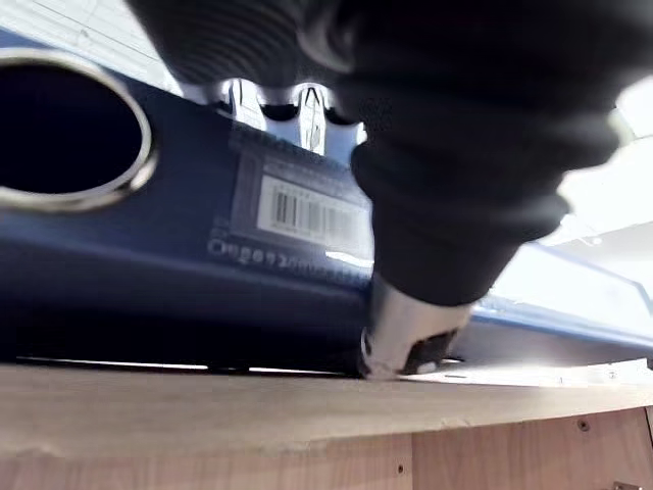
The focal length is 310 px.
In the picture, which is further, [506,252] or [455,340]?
[455,340]

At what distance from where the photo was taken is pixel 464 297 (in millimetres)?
65

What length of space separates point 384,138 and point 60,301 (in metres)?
0.070

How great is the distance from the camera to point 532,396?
118 millimetres

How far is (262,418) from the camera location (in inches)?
2.53

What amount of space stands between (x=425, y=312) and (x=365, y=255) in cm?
2.0

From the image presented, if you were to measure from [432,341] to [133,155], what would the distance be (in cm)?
8.1

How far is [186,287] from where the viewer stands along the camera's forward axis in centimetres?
6.2

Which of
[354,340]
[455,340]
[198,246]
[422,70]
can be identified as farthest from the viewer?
[455,340]

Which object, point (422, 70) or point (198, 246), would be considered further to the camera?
point (198, 246)

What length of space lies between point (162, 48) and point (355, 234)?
5.8cm

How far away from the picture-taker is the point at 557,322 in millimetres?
136

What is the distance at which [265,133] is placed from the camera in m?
0.083

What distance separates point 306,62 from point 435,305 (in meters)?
0.059

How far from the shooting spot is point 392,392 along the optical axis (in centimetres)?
8.6

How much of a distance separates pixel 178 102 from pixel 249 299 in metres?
0.051

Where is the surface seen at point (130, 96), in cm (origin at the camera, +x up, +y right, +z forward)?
(3.4, -4.5, 6.8)

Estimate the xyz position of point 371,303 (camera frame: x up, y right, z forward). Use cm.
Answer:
(-1.2, 0.9, 7.4)

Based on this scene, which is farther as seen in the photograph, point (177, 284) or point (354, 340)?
point (354, 340)

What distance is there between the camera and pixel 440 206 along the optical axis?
51 millimetres

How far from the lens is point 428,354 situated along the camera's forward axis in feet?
0.267

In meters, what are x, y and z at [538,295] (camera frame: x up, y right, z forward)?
(-0.018, 0.087, 0.132)

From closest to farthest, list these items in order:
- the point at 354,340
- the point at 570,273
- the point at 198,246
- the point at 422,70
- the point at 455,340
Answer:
the point at 422,70 < the point at 198,246 < the point at 354,340 < the point at 455,340 < the point at 570,273
